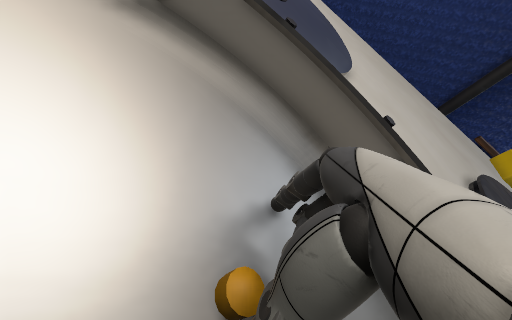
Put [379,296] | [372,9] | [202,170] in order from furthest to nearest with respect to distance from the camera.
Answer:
[372,9]
[379,296]
[202,170]

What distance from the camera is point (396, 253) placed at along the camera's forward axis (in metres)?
0.061

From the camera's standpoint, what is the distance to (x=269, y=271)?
0.610 ft

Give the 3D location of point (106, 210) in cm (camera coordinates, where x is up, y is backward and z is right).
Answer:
(-3.0, -14.8, -9.0)

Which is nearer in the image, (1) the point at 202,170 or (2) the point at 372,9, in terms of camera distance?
(1) the point at 202,170

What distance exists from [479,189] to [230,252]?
783 millimetres

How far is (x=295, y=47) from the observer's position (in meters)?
0.302

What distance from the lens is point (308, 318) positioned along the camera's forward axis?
87 mm

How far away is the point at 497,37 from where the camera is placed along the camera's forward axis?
50.98 inches

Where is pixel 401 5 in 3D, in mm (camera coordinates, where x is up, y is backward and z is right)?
(850, -1358, 800)

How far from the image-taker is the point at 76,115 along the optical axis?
172 mm

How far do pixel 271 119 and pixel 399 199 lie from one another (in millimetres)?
249

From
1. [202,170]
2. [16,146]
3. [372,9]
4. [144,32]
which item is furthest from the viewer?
[372,9]

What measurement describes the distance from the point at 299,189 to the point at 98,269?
126mm

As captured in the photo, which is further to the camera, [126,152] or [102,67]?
[102,67]

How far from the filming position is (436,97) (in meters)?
1.540

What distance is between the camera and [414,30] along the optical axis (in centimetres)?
139.8

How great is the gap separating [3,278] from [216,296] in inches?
4.05

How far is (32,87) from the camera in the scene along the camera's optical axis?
0.545ft

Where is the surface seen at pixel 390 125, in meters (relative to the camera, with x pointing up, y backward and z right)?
(0.040, -0.286, 0.156)

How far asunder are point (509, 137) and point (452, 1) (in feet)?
2.973

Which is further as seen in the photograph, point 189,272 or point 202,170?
point 202,170

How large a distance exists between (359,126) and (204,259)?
0.238 meters
